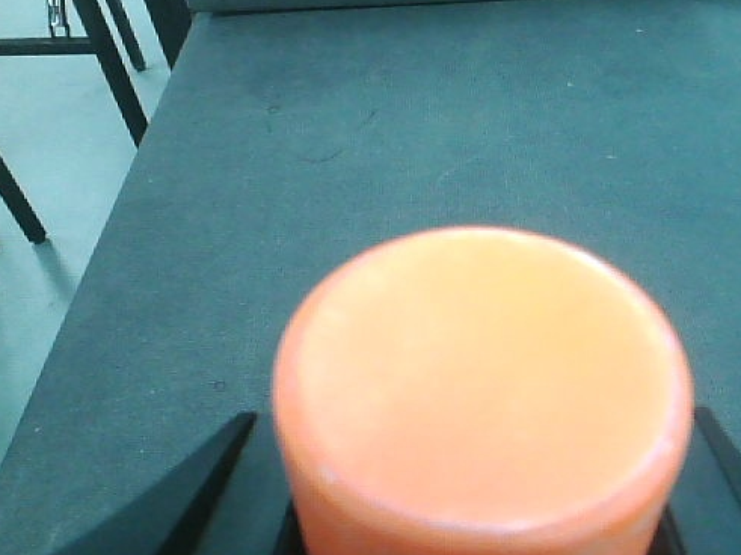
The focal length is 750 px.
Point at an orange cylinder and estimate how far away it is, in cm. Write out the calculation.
Pixel: (482, 371)
Opposite edges: (276, 433), (690, 433)
Apparent size = 690 - 276 = 414 px
Actual size ≈ 4.4 cm
Depth = focal length * actual size / apparent size = 750 * 4.4 / 414 = 8.0 cm
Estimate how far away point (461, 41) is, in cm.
79.2
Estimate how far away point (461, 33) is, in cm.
80.2
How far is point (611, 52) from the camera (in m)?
0.766
